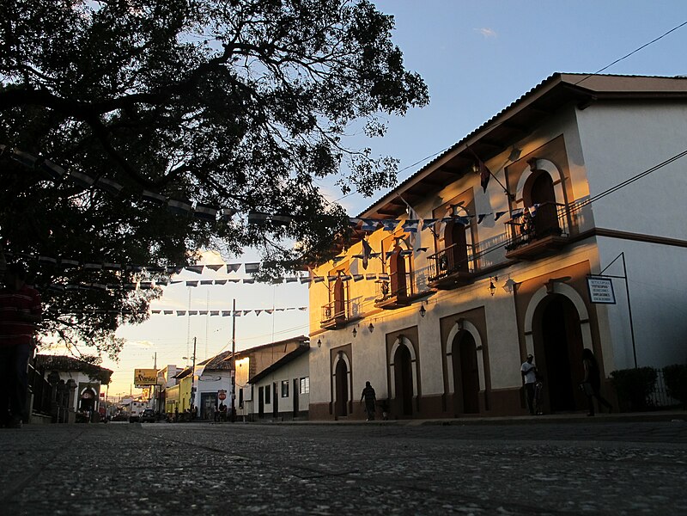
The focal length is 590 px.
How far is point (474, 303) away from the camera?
18.3 metres

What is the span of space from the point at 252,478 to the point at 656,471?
1476 millimetres

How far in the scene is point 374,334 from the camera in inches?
957

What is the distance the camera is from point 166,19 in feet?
27.1

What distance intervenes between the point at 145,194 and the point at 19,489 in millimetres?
8418

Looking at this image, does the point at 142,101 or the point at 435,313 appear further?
the point at 435,313

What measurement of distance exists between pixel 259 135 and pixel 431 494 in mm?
8200

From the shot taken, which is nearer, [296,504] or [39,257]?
[296,504]

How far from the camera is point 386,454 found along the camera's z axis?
3.22 m

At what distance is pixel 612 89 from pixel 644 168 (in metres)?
2.30

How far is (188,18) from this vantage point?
848 centimetres

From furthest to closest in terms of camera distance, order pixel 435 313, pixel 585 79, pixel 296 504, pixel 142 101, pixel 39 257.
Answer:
1. pixel 435 313
2. pixel 585 79
3. pixel 39 257
4. pixel 142 101
5. pixel 296 504

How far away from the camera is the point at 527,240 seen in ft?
50.8

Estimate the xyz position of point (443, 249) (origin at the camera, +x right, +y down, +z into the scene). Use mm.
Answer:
(3214, -262, 19016)

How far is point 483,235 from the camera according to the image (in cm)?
1803

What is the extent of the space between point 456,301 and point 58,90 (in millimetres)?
13869

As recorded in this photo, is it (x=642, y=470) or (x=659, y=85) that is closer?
(x=642, y=470)

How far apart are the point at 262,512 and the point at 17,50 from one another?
332 inches

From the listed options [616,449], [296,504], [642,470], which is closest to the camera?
[296,504]

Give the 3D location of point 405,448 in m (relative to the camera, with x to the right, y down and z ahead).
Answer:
(0.40, 1.22, 3.79)

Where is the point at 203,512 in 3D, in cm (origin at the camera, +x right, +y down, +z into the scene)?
(-35, 64, 149)

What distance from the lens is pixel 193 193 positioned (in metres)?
10.8

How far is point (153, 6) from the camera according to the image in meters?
8.16
